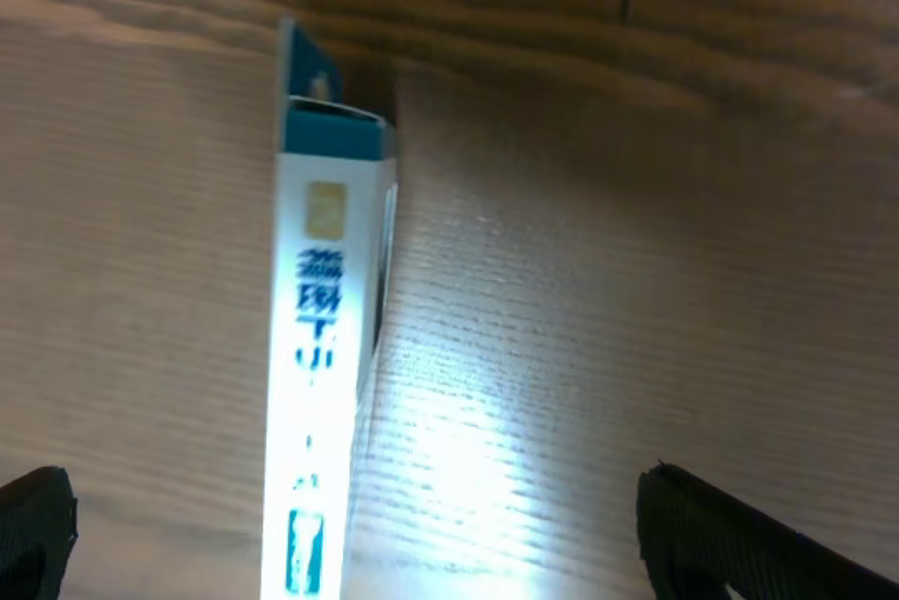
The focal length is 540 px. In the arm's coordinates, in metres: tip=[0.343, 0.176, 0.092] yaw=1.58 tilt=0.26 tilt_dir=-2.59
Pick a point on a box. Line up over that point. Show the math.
Box: pixel (333, 194)
Spot straight below the gripper: (409, 329)
Error right in the picture ≈ -0.011 m
Error up in the picture ≈ 0.050 m
Picture right, in the arm's axes = (cos(yaw), sin(yaw)) = (cos(1.58), sin(1.58)) = (-0.009, 1.000)
Picture up, in the arm's axes = (-sin(yaw), cos(yaw)) = (-1.000, -0.009)
Move = error right · picture right + error up · picture up = -0.011 · (-0.009, 1.000) + 0.050 · (-1.000, -0.009) = (-0.050, -0.011) m
Target = tip + move = (0.343, 0.176) + (-0.050, -0.011) = (0.293, 0.165) m
Distance to move = √((-0.050)² + (-0.011)²) = 0.051 m
Lined up already (within 0.02 m)? 0.051 ≥ 0.02, so no
